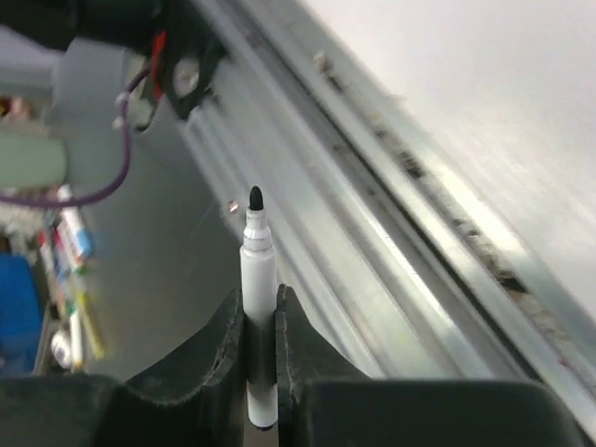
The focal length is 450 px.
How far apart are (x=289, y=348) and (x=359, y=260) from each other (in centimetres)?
12.9

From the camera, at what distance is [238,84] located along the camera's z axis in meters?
0.28

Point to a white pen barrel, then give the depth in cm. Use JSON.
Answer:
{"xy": [258, 263], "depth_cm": 11.3}

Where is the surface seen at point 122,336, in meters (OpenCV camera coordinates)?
(-0.197, 0.126, 0.482)

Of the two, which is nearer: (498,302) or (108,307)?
(498,302)

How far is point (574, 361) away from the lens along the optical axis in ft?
0.49

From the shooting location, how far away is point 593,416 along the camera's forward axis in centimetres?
14.4

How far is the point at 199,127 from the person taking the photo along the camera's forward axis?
1.055ft

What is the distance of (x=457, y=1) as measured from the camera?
17.2 centimetres

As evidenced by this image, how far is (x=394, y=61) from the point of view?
0.638 feet

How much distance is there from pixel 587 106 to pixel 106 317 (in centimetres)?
51.8

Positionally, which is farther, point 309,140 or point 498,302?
point 309,140

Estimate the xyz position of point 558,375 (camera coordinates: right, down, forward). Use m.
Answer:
(0.089, 0.052, 0.152)

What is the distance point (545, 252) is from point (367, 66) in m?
0.11

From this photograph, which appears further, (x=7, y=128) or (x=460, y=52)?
(x=7, y=128)

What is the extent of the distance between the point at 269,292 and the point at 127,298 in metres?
0.39

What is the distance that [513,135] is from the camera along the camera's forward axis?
0.16 meters

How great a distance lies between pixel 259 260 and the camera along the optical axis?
11.3cm
